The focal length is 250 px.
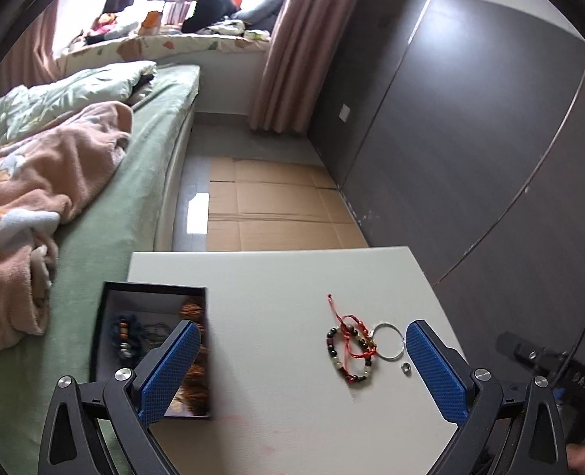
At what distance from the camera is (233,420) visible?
17.9cm

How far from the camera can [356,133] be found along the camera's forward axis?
115.1cm

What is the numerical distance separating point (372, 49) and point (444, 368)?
141.2 cm

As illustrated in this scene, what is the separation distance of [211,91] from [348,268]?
1.566m

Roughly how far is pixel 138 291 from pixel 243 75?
1.600 m

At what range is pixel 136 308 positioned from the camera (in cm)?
20.5

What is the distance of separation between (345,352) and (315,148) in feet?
5.057

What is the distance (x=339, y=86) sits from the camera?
4.244 feet

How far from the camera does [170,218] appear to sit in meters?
0.687

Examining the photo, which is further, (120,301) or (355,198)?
(355,198)

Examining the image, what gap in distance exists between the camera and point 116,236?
0.914 feet

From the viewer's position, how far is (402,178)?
34.33 inches

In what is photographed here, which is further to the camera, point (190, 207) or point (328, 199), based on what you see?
point (328, 199)

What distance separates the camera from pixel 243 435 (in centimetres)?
17.0

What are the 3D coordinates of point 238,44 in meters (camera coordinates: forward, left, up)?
(1.153, 0.348, 1.207)

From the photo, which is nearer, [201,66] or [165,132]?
[165,132]

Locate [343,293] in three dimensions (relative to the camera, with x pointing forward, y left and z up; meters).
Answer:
(0.316, -0.068, -0.074)

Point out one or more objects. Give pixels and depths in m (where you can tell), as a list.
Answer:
- pale table (284,292): 0.296 m
- thin silver hoop (388,342)
- beaded bracelet (350,358)
- green-sheeted bed (113,220): 0.295 m
- peach blanket (41,196)
- tiny ring (406,368)
